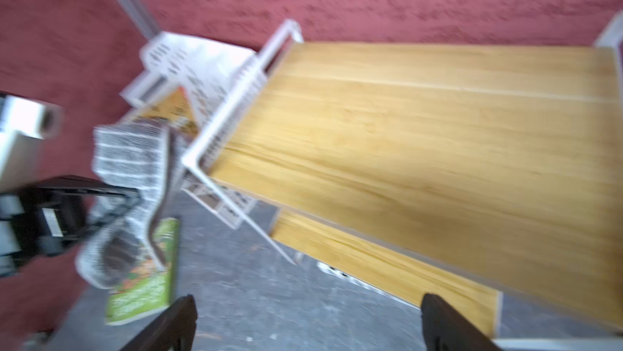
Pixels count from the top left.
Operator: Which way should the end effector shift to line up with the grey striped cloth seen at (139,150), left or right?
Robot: left
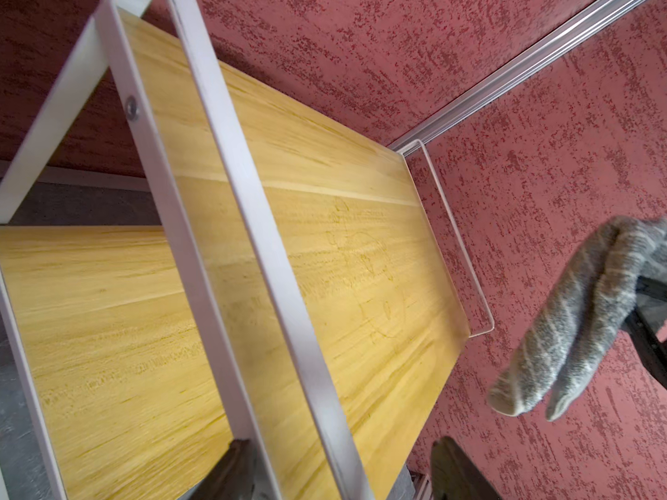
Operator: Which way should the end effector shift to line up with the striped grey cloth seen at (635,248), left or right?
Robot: right
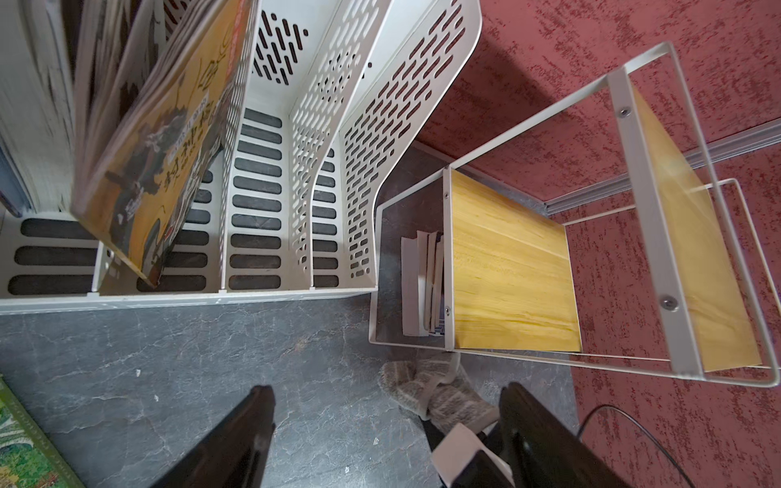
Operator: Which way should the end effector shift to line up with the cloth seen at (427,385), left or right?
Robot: right
